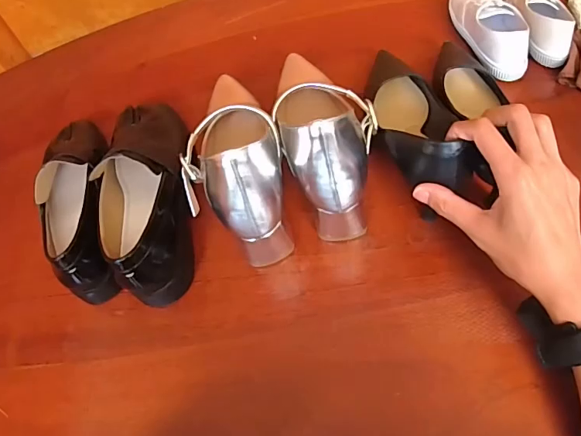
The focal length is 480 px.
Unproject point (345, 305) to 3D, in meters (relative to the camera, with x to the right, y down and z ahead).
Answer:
(0.049, 0.077, 0.415)

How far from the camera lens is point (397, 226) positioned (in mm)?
443

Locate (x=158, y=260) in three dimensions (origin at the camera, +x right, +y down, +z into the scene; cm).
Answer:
(-12.0, 3.7, 42.3)

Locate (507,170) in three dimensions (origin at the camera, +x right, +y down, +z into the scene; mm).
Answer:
(147, -35, 299)

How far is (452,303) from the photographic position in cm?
39.5

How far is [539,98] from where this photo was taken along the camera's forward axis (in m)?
0.499

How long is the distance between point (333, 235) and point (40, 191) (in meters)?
0.305

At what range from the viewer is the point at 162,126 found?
0.519 m

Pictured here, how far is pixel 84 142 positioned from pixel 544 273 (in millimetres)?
506

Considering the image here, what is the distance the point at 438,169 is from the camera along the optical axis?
0.355m

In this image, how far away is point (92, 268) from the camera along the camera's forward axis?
17.43 inches

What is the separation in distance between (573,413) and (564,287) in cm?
11.1

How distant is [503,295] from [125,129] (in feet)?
1.428

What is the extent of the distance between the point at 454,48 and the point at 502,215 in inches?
11.47

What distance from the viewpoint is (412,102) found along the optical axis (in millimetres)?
486

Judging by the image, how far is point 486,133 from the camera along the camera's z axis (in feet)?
1.033

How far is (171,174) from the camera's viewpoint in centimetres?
46.0
